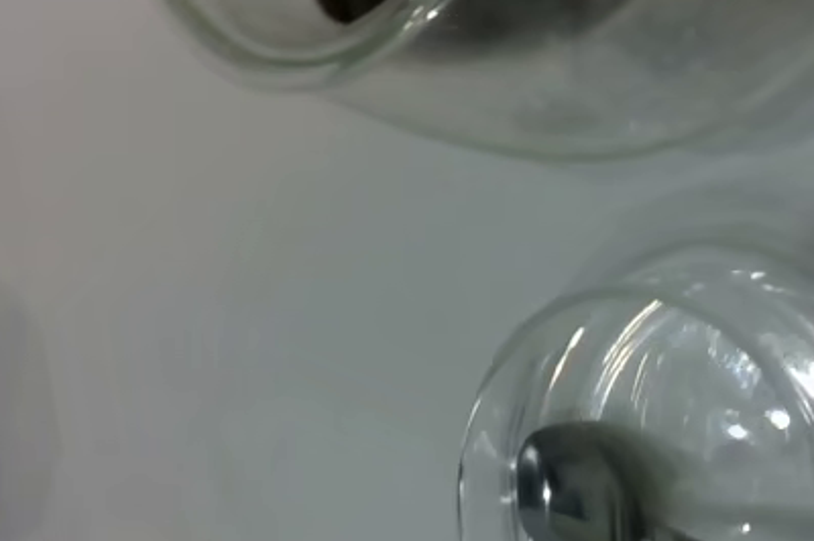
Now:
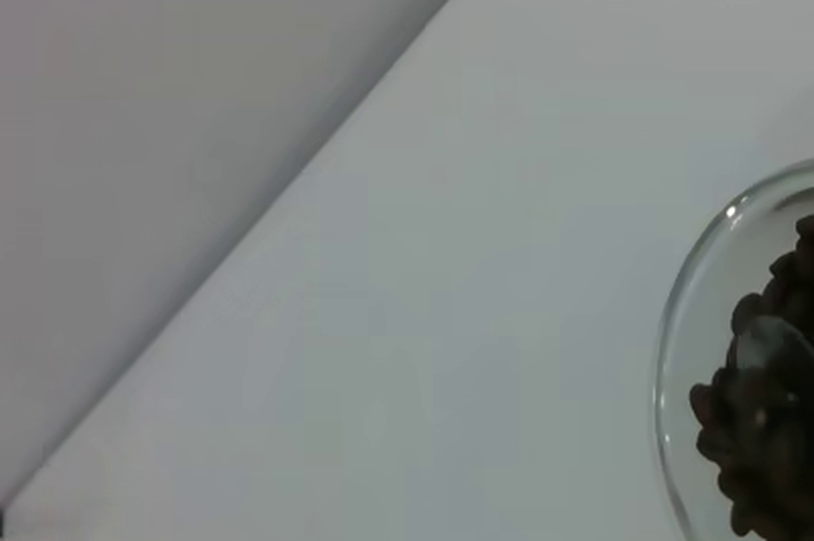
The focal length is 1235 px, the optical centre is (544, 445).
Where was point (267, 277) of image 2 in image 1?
out of view
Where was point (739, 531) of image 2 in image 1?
out of view
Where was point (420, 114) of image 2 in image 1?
out of view
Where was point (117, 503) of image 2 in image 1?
out of view
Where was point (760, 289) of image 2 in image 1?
out of view
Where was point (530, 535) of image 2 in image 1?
[97, 40]
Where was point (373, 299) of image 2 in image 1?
out of view
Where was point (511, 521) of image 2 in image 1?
[78, 20]
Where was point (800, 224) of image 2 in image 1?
out of view
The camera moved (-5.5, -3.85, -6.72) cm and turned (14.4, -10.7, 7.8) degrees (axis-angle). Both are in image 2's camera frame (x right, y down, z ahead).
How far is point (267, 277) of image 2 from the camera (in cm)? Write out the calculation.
Same point in image 1: out of view, so can't triangulate
Depth by eye ≈ 58.6 cm
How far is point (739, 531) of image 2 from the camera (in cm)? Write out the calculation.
Same point in image 1: out of view, so can't triangulate
Depth by eye ≈ 24.1 cm
